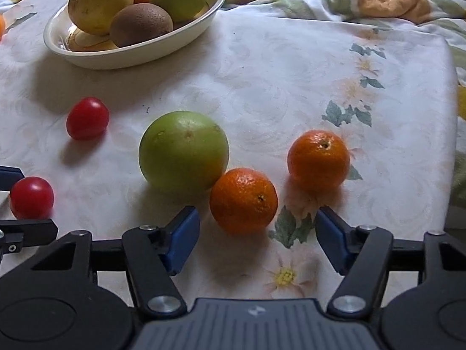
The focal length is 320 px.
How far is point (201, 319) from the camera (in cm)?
5.2
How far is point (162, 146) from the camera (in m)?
0.154
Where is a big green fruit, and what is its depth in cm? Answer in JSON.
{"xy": [183, 153], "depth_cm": 15.2}
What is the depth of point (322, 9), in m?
0.609
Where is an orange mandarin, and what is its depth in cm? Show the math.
Position in the image: (243, 200)
Edges: (219, 225), (267, 177)
Size in pixels = sqrt((267 - 219)^2 + (225 - 177)^2) = 68 px
Real size: about 3.5 cm
Distance = focal length * real size / size in pixels = 320 * 3.5 / 68 = 16.5 cm
